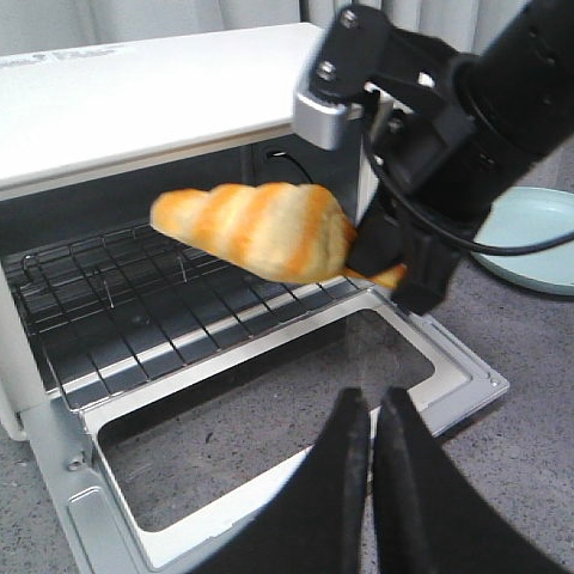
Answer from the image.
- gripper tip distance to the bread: 224 mm
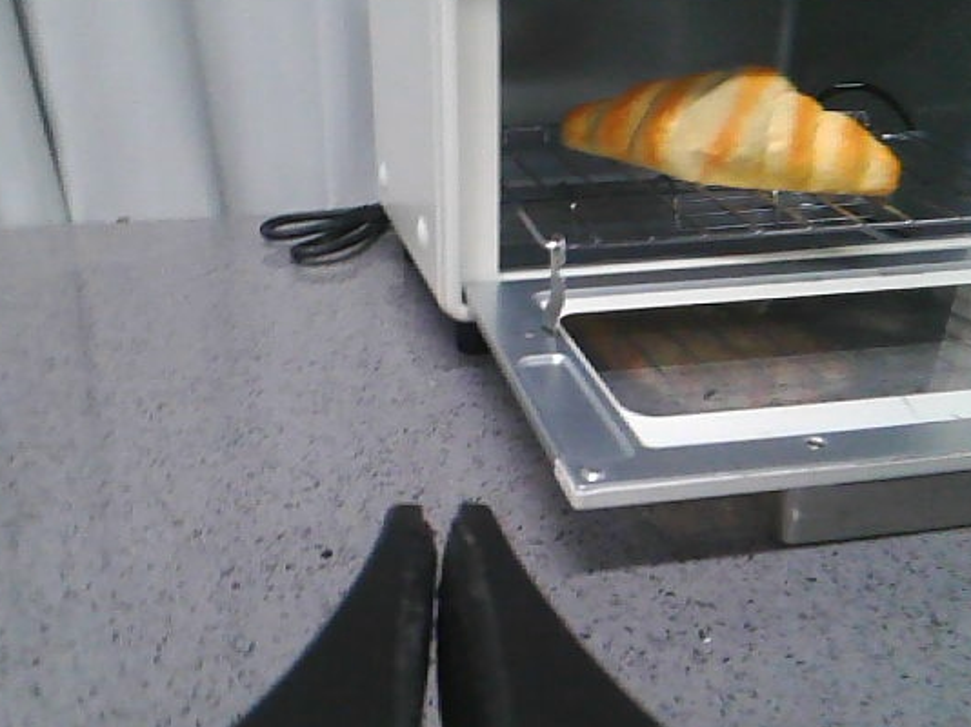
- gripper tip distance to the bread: 329 mm
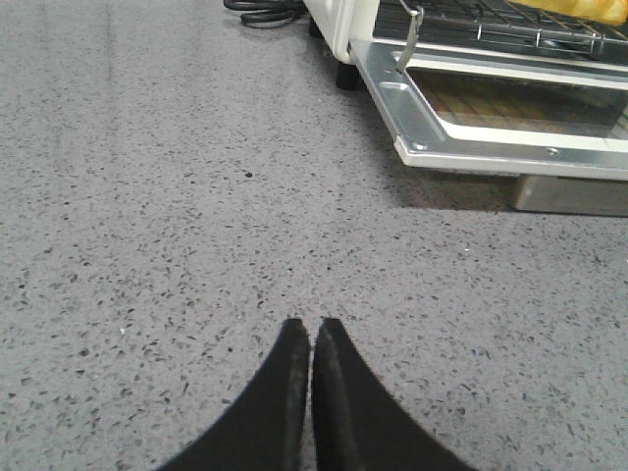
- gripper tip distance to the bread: 354 mm
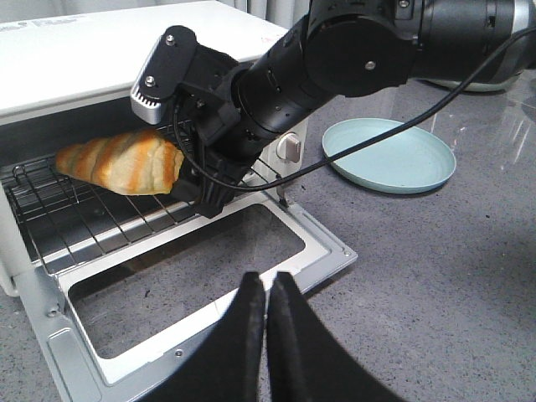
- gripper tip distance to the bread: 309 mm
